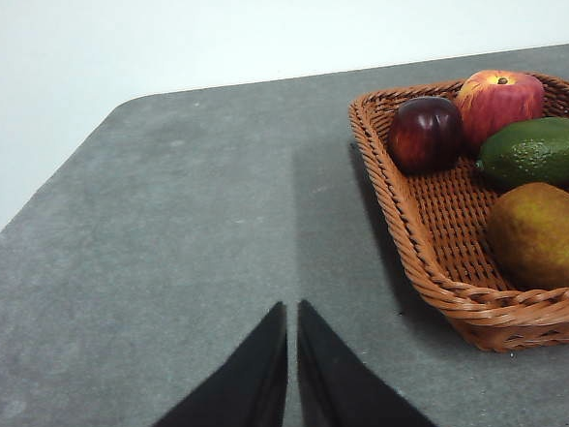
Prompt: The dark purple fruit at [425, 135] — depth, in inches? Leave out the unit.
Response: 13.9

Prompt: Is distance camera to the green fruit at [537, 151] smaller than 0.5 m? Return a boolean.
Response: true

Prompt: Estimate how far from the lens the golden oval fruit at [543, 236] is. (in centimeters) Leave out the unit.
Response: 23.9

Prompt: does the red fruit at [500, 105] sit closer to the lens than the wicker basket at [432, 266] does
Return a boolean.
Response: false

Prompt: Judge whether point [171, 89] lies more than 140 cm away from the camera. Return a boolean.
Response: false

